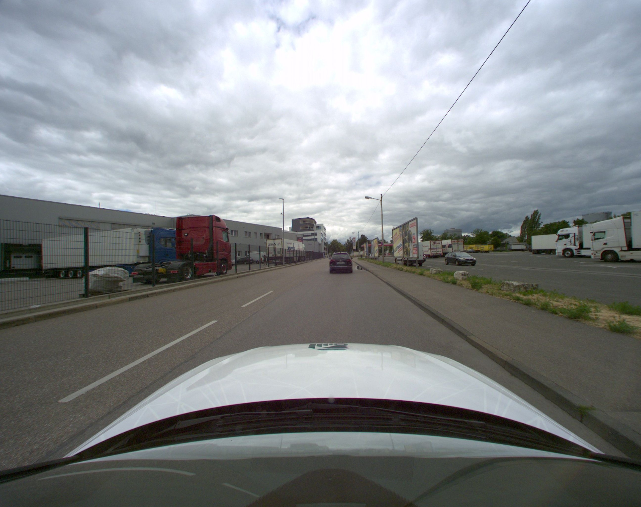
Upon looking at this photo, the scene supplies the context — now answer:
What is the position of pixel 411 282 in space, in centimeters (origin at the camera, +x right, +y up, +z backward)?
(393, -136, -1085)

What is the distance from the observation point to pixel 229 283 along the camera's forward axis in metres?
12.7

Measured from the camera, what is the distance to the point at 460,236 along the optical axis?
52.3 m

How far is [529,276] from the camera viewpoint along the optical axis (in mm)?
12522

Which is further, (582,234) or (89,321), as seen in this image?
(582,234)

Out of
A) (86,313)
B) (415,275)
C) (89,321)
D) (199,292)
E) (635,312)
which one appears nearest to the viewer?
(635,312)

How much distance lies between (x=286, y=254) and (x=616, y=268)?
29.7 meters

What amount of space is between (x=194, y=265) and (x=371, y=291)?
9.52 m

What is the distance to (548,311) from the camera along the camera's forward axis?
16.4 feet

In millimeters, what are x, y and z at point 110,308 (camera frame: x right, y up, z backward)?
(-6284, -1616, -7015)

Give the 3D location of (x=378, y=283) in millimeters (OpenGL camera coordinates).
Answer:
(2675, -1535, -11909)

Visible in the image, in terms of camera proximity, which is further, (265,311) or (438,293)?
(438,293)

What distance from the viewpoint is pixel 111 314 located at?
6227 mm

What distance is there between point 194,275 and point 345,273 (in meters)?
10.0

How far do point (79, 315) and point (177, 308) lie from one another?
212 centimetres

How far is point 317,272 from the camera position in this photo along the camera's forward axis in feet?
64.2

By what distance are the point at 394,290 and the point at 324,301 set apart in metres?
3.50

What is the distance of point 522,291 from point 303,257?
39.8 metres

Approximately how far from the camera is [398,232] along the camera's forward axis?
21478 millimetres

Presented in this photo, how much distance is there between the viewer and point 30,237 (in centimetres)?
3099

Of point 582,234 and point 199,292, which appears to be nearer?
point 199,292

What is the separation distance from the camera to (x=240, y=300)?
8113 millimetres

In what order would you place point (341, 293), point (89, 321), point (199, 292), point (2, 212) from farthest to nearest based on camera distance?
point (2, 212) > point (199, 292) > point (341, 293) > point (89, 321)
